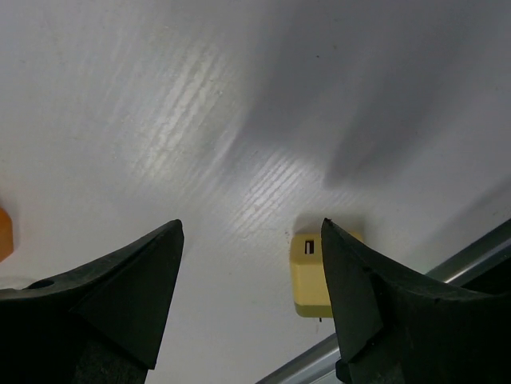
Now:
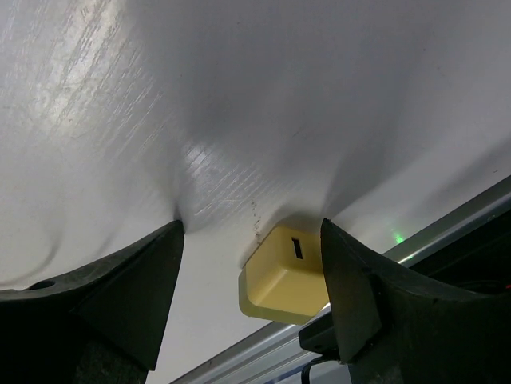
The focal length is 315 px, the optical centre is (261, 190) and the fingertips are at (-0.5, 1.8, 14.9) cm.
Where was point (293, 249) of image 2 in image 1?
[306, 249]
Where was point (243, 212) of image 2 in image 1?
[267, 222]
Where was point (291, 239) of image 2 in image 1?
[305, 241]
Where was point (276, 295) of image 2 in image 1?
[306, 292]
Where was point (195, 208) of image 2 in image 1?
[228, 219]
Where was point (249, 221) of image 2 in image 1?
[273, 229]
